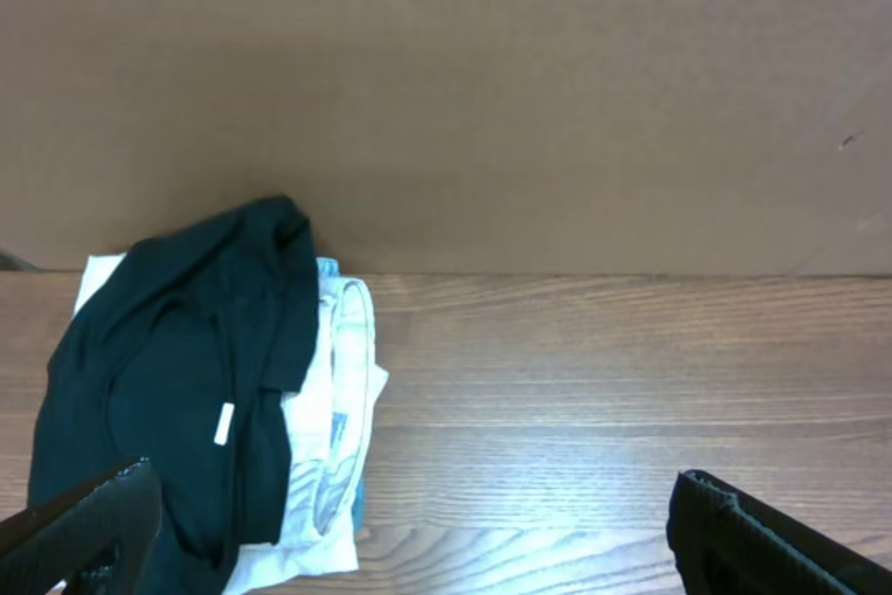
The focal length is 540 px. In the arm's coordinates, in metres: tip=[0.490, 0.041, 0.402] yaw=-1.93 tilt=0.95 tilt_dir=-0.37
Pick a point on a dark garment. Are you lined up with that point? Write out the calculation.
Dark garment: at (190, 337)
Going straight down, the gripper lands at: (408, 565)
Error right in the picture ≈ -0.163 m
Error up in the picture ≈ 0.145 m
Picture right, in the arm's axes = (cos(yaw), sin(yaw)) = (cos(-1.93), sin(-1.93)) = (-0.352, -0.936)
Picture up, in the arm's axes = (-sin(yaw), cos(yaw)) = (0.936, -0.352)
Move = error right × picture right + error up × picture up = -0.163 × (-0.352, -0.936) + 0.145 × (0.936, -0.352) = (0.193, 0.102) m
Target = tip + move = (0.490, 0.041) + (0.193, 0.102) = (0.683, 0.143) m
Distance to move = √(0.193² + 0.102²) = 0.218 m
Lined up (within 0.02 m)? 0.218 ≥ 0.02, so no
